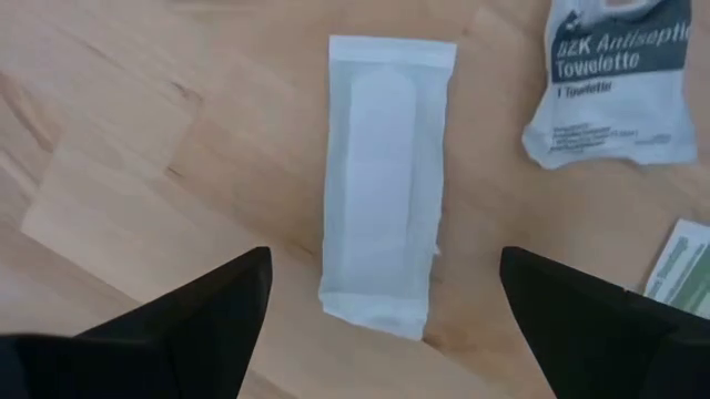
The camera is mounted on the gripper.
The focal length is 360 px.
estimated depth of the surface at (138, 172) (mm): 116
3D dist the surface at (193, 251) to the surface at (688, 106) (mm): 157
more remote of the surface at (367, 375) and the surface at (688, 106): surface at (367, 375)
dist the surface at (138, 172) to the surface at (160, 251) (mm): 27
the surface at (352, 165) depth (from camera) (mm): 109
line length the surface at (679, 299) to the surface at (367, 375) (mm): 104
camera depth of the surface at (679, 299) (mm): 112
